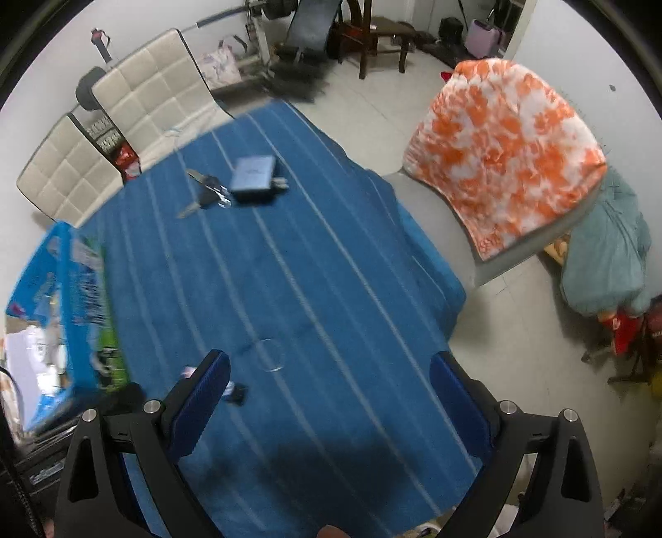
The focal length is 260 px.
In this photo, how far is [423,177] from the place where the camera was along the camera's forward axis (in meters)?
0.629

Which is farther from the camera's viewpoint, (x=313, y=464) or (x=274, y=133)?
(x=274, y=133)

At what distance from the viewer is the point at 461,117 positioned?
1.397ft

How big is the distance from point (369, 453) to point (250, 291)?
23.1 cm

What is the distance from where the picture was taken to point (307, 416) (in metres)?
0.248

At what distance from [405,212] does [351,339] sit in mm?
448

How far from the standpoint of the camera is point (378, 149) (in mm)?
1213

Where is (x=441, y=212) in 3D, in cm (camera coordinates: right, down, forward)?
(30.8, -18.8, 63.0)

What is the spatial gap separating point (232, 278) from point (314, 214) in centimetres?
12.7

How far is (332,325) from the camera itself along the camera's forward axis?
0.895ft

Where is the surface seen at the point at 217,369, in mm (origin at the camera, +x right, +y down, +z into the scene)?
(-47, 38, 96)

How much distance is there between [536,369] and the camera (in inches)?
35.15

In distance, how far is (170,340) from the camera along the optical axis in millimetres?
271

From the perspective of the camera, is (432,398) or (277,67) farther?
(277,67)

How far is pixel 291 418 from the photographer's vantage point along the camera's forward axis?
9.74 inches

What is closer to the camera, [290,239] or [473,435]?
[473,435]

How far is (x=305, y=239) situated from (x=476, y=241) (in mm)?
485

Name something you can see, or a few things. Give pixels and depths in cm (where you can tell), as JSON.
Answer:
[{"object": "blue box", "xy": [62, 330]}, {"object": "tube", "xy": [236, 390], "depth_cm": 25.5}, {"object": "ring", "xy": [269, 355]}, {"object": "orange-and-white covered seat", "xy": [504, 153], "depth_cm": 38.8}, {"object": "grey-blue case", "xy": [253, 178], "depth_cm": 29.1}]
